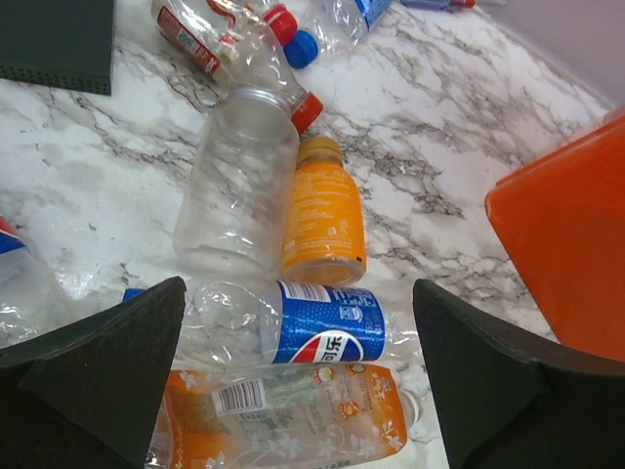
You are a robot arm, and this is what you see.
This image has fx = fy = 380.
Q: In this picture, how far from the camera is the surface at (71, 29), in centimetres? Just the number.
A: 26.6
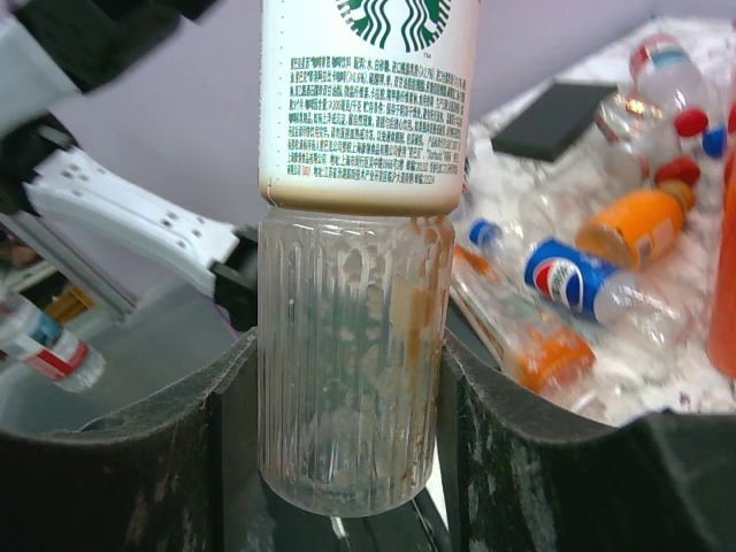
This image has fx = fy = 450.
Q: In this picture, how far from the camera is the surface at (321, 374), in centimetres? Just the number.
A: 10.3
